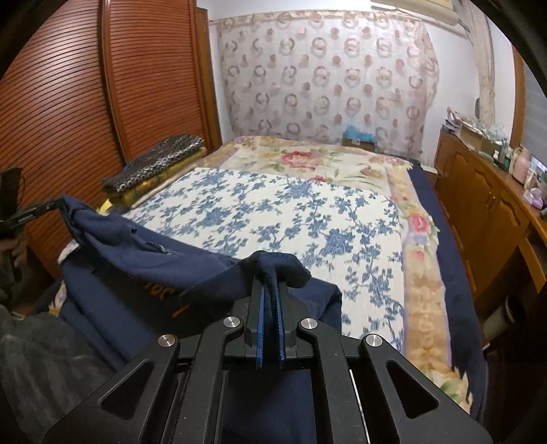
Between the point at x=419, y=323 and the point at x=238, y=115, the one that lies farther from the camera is the point at x=238, y=115.
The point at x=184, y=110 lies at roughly 1.14 m from the camera.
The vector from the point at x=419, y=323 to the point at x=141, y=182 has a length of 0.80 m.
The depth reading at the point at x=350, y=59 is 1.40 m.
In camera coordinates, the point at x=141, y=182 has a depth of 0.44 m.
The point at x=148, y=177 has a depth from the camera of 0.45 m.
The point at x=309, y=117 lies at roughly 1.93 m from the camera.
